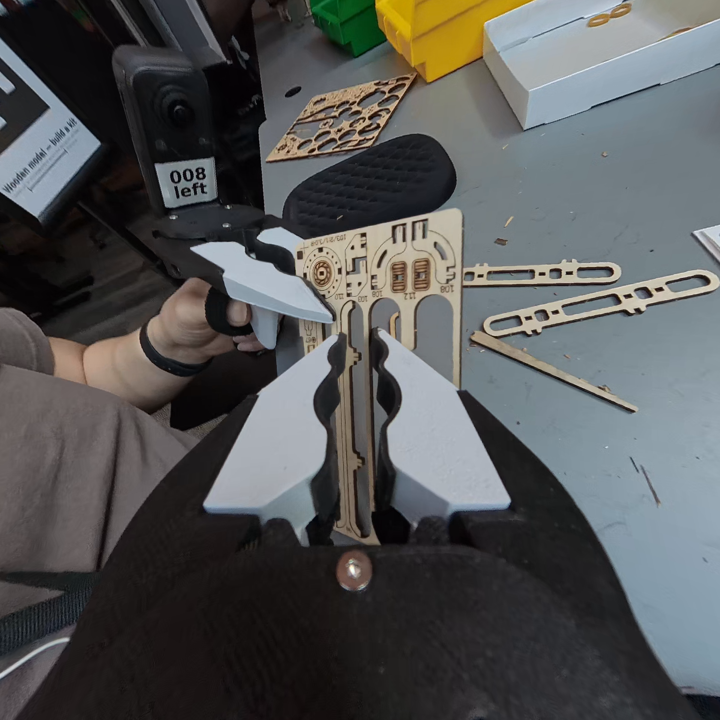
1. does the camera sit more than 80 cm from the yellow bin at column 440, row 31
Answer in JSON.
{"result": false}
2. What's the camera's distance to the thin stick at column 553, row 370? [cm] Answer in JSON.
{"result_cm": 18.3}
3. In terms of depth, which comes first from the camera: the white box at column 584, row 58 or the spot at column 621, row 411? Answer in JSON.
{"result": "spot at column 621, row 411"}
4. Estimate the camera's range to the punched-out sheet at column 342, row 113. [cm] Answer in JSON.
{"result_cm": 44.3}
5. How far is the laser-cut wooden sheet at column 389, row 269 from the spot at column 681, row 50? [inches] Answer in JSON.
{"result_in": 13.5}
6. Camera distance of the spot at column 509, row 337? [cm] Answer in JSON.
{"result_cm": 20.6}
